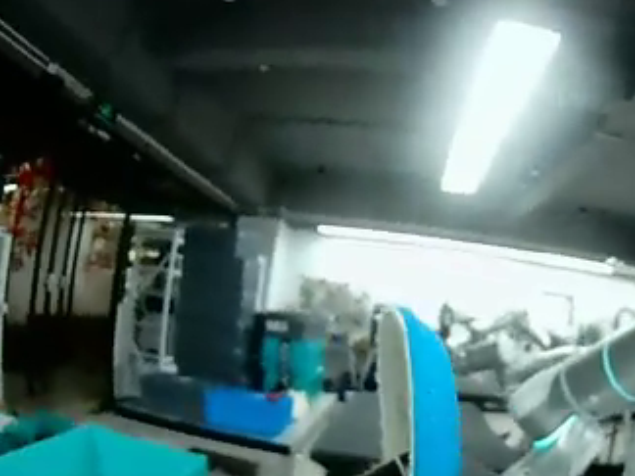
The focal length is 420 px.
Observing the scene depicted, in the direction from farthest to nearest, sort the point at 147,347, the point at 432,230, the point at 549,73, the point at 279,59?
the point at 432,230 > the point at 147,347 > the point at 279,59 > the point at 549,73

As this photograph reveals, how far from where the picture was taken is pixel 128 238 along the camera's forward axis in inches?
169.25

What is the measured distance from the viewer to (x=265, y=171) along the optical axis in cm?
583.8

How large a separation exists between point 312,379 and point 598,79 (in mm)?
2785

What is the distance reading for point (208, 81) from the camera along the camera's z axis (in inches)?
149.86

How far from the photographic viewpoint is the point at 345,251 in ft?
18.869

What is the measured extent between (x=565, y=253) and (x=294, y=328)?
417.8 cm

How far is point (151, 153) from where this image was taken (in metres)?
4.212

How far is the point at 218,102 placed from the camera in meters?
4.238

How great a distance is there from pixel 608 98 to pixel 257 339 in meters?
2.914

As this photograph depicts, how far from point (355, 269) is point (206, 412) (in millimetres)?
4325

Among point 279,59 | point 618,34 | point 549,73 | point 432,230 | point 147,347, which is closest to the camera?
point 618,34

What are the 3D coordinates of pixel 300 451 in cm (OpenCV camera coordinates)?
(-9.1, 73.9, 133.1)

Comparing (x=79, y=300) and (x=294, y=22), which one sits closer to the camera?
(x=294, y=22)

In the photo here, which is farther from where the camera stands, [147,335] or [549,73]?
[147,335]

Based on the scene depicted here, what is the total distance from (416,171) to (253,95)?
81.61 inches

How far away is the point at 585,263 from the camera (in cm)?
462.4

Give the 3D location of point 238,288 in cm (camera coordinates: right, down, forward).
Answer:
(-36.4, 21.7, 185.3)

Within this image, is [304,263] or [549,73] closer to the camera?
[549,73]

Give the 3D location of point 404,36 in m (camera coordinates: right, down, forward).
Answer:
(0.521, -1.462, 2.682)

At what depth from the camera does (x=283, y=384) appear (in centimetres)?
194.5

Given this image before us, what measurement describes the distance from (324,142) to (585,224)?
3.469 meters

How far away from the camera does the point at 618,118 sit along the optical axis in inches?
91.53
